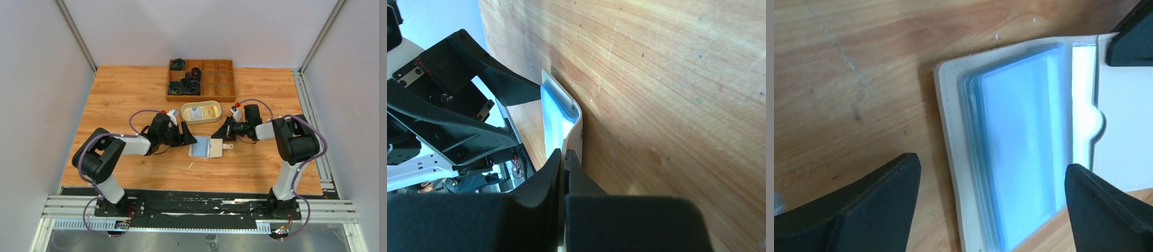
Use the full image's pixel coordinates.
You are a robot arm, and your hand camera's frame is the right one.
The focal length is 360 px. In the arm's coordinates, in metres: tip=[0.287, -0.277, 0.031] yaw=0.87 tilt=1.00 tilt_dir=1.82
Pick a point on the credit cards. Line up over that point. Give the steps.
Credit cards: pixel (1018, 148)
Spot straight below the gripper: (956, 158)
Error right in the image ≈ 0.031 m
Error up in the image ≈ 0.003 m
Image right, in the arm's axes = (cos(yaw), sin(yaw)) = (cos(0.87), sin(0.87)) = (0.645, 0.764)
Image up, in the arm's axes = (-sin(yaw), cos(yaw)) = (-0.764, 0.645)
Move = error right × image right + error up × image up = 0.031 × (0.645, 0.764) + 0.003 × (-0.764, 0.645) = (0.018, 0.026) m
Target = tip + move = (0.287, -0.277) + (0.018, 0.026) = (0.305, -0.251) m
Distance to move = √(0.018² + 0.026²) = 0.032 m
Lined up to begin with (within 0.02 m)? 0.032 ≥ 0.02, so no
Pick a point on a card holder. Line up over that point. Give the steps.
Card holder: pixel (1135, 127)
Spot straight below the gripper: (956, 158)
Error right in the image ≈ 0.105 m
Error up in the image ≈ 0.010 m
Image right, in the arm's axes = (cos(yaw), sin(yaw)) = (cos(0.87), sin(0.87)) = (0.645, 0.764)
Image up, in the arm's axes = (-sin(yaw), cos(yaw)) = (-0.764, 0.645)
Move = error right × image right + error up × image up = 0.105 × (0.645, 0.764) + 0.010 × (-0.764, 0.645) = (0.060, 0.087) m
Target = tip + move = (0.287, -0.277) + (0.060, 0.087) = (0.347, -0.190) m
Distance to move = √(0.060² + 0.087²) = 0.106 m
Lined up to begin with (within 0.02 m)? 0.106 ≥ 0.02, so no
